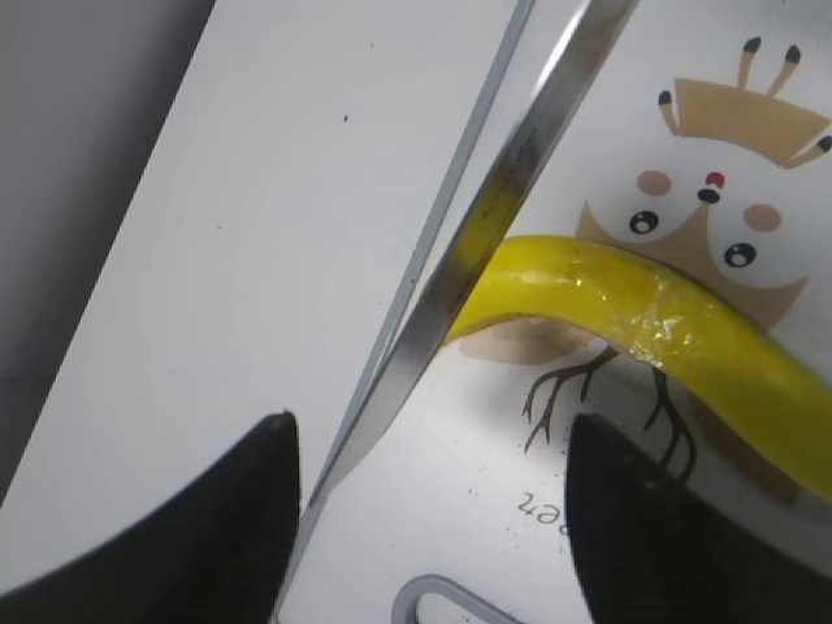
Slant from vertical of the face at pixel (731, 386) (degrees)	84
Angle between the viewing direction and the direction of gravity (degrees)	20
